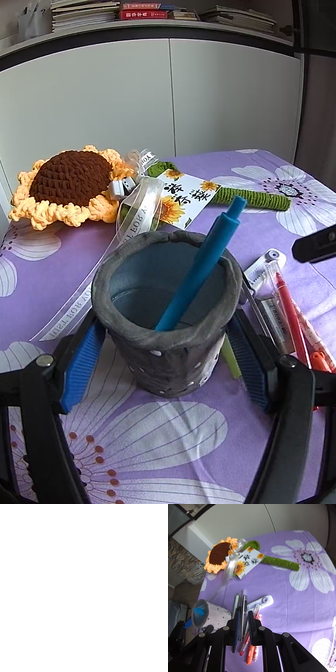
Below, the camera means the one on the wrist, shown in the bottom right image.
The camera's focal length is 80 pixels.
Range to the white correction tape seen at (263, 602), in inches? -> It's roughly 7.4in from the lens.
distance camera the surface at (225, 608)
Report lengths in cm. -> Estimated at 22.3cm.
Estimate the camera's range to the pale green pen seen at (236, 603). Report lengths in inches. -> It's 8.8in away.
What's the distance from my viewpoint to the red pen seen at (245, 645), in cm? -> Close to 15.9cm.
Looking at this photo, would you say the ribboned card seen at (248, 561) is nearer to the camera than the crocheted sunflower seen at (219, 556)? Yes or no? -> Yes
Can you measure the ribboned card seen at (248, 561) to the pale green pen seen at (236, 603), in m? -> Roughly 0.141m in a straight line.
